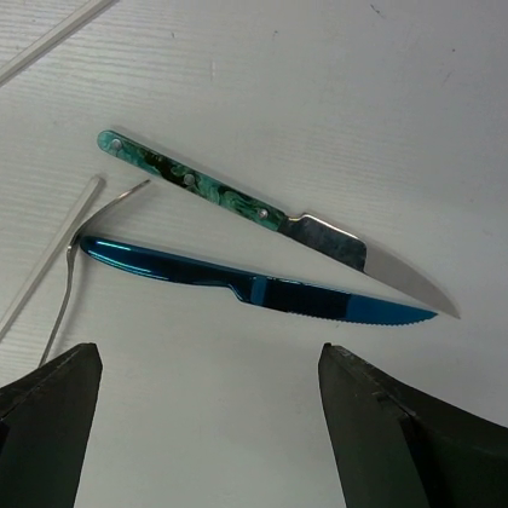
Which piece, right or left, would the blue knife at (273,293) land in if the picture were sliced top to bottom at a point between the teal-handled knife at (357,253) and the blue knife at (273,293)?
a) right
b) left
b) left
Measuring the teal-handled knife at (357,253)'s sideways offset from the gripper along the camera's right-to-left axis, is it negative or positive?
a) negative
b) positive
a) negative
